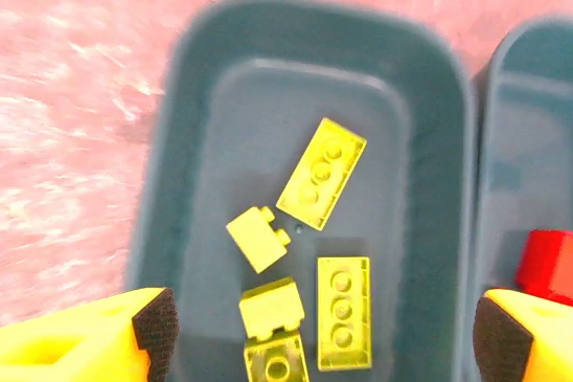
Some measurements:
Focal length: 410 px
To set a block down between the lime green lego at pixel (312, 192) and the red lego at pixel (563, 265) in the image, which side of the red lego at pixel (563, 265) should it go on, left or right? Answer in JSON.

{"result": "left"}

Is this statement false or true: the lime green lego at pixel (312, 192) is not to the left of the red lego at pixel (563, 265)? Answer in JSON.

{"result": "false"}

If objects in the photo were listed from top to bottom, which of the red lego at pixel (563, 265) or the lime green lego at pixel (312, 192) would come later? Answer in JSON.

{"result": "the red lego"}

